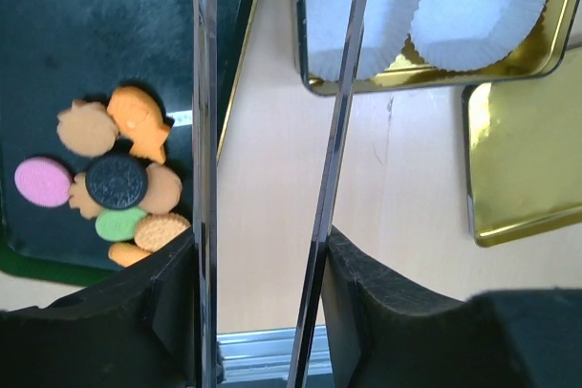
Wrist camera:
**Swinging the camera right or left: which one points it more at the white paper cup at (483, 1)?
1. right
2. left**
1

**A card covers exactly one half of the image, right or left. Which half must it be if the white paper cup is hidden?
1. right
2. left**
1

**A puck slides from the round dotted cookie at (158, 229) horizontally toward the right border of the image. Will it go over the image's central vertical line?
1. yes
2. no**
1

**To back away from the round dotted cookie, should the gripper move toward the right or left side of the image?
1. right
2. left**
1

